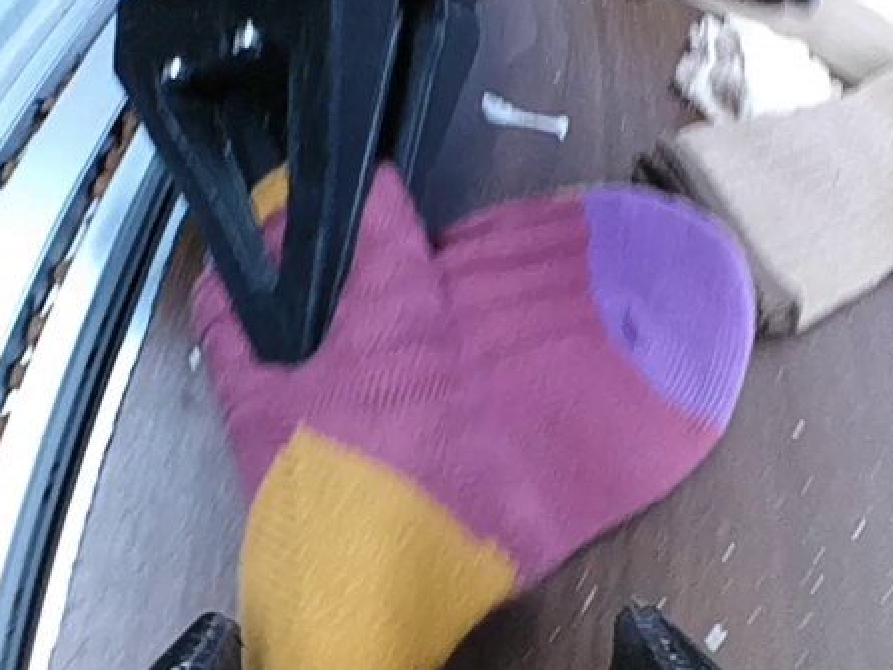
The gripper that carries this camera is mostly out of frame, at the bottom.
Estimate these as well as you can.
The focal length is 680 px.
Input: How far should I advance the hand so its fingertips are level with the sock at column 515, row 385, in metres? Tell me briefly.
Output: I'd say 0.064m.
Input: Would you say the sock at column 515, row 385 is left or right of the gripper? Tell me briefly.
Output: I'm going with right.
